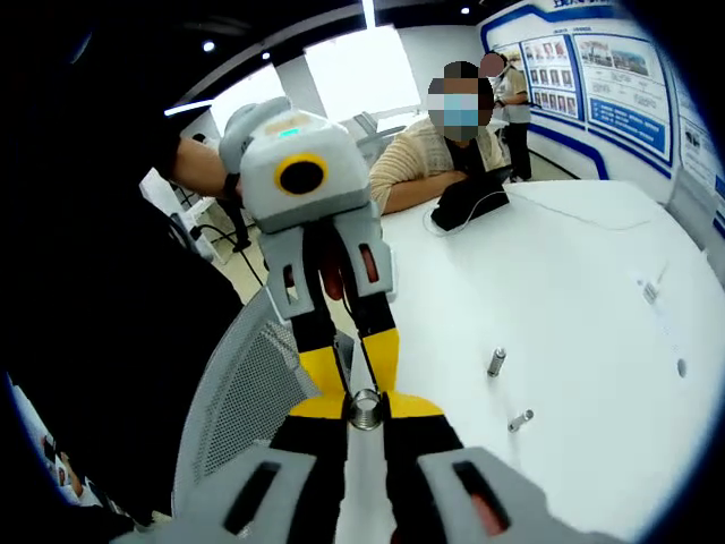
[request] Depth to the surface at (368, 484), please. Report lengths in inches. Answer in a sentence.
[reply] I'd estimate 8.1 inches.
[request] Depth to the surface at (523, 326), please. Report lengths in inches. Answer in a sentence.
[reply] I'd estimate 11.7 inches.
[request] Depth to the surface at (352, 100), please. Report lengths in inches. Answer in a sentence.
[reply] I'd estimate 130.9 inches.
